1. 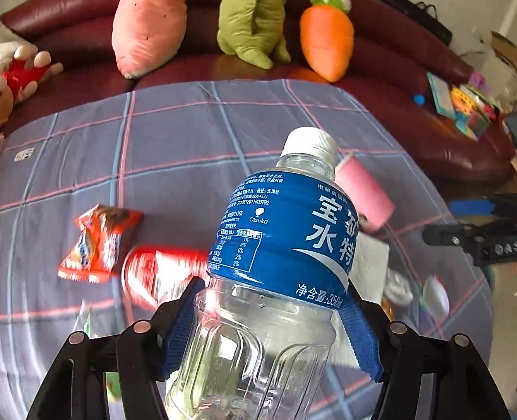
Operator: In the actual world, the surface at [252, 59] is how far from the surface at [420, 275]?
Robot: Roughly 71.0 centimeters
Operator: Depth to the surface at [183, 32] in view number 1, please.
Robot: Roughly 60.9 centimeters
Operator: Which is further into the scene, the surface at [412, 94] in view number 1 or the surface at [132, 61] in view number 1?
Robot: The surface at [412, 94] in view number 1
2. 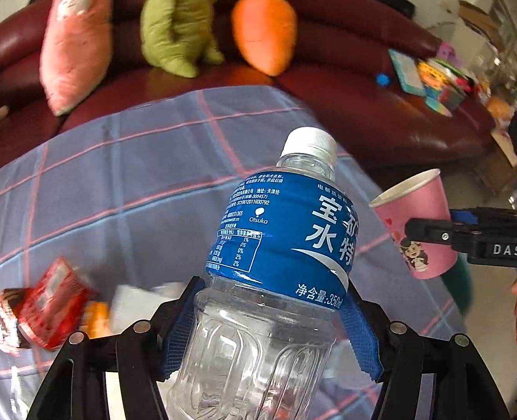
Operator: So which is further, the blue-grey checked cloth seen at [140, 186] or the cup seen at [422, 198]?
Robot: The blue-grey checked cloth
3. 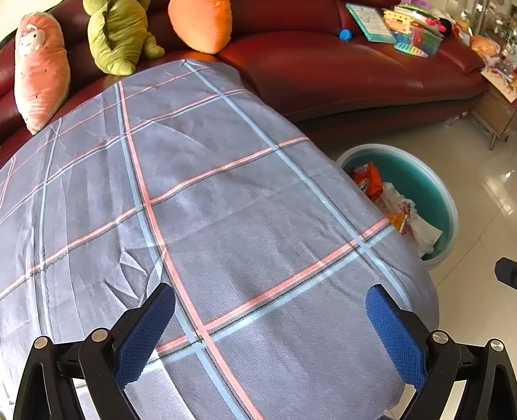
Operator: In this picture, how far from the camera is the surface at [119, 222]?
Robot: Roughly 22.8 centimeters
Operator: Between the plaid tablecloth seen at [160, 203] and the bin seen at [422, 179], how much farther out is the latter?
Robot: Roughly 11.5 centimeters
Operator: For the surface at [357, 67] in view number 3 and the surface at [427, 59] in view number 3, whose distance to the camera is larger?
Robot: The surface at [427, 59] in view number 3
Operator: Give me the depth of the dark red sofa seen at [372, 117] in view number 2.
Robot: Roughly 66.3 centimeters
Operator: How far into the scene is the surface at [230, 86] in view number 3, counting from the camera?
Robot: Roughly 37.6 centimeters
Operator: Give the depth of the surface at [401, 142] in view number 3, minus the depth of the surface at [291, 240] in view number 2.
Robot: 94.2 centimeters
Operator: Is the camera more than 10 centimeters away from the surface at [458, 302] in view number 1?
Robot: Yes
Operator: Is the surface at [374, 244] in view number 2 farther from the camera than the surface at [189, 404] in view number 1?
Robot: Yes
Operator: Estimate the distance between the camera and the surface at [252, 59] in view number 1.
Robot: Roughly 63.1 centimeters
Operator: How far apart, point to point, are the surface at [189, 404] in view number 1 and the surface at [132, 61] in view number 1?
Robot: Roughly 79.3 centimeters
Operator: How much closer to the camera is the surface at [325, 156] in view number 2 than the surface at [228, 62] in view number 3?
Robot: 54.0 centimeters
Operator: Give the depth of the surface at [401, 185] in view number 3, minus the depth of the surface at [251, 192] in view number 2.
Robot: 30.3 centimeters
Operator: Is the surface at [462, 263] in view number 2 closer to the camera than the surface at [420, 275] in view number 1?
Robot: No
